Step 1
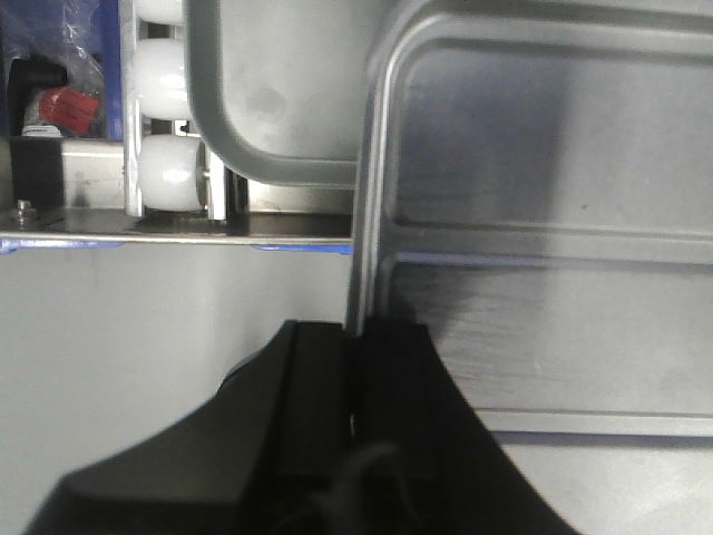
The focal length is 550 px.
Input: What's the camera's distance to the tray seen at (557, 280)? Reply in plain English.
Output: Somewhere near 5.3 inches.
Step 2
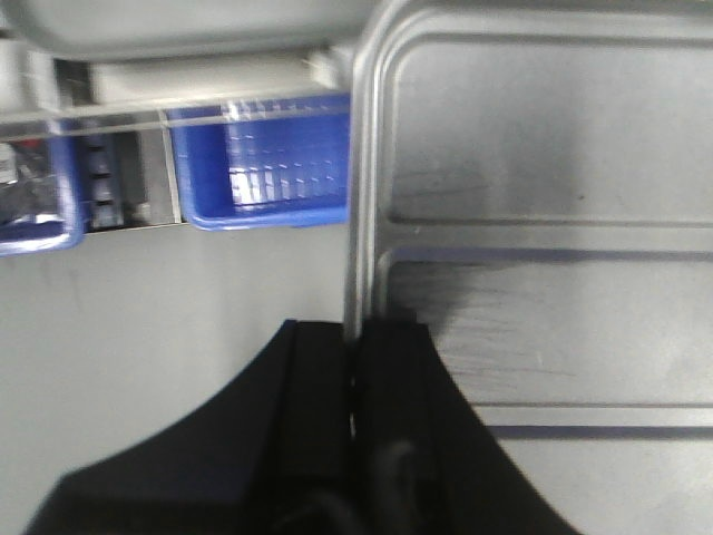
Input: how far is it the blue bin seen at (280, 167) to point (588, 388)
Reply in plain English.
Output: Best guess: 30.5 inches.
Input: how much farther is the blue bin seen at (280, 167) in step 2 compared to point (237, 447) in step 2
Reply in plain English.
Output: That's about 31.9 inches.
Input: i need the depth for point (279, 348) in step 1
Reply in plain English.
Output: Its depth is about 4.1 inches.
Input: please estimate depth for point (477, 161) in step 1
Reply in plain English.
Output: 5.0 inches from the camera.
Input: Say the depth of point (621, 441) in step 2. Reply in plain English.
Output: 5.4 inches, roughly.
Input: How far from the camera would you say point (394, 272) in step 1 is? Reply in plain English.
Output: About 5.1 inches from the camera.
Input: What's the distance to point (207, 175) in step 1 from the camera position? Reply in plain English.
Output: Close to 9.9 inches.
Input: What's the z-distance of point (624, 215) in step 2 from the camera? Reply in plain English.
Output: The depth is 5.1 inches.
